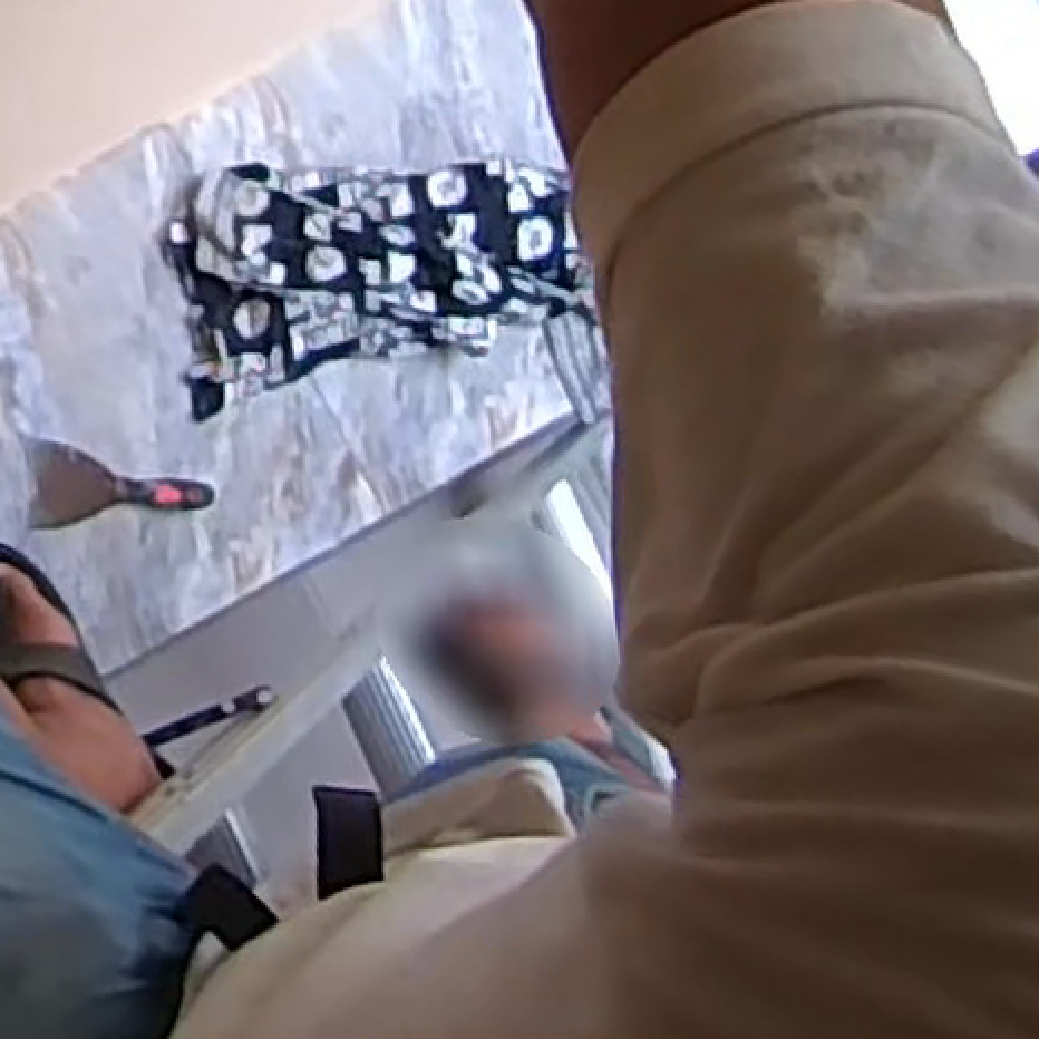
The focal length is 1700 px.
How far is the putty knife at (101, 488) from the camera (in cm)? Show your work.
Edges: (32, 488), (216, 488)
Real size parallel to the image plane ~ 19.4 cm
Apparent size = 216 - 32 = 184 px
Depth = focal length * real size / apparent size = 1700 * 19.4 / 184 = 179.2 cm
